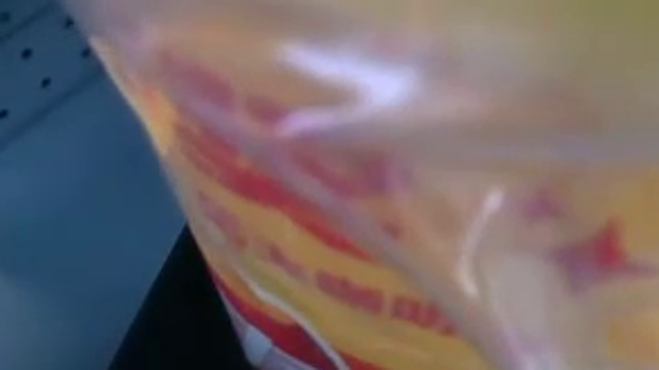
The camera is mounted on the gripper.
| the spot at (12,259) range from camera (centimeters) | 38 |
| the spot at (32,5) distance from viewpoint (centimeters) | 35 |
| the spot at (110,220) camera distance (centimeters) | 39 |
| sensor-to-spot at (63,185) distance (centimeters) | 39 |
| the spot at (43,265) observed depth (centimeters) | 38 |
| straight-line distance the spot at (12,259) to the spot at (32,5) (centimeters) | 12 |
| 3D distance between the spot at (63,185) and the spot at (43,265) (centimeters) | 4 |
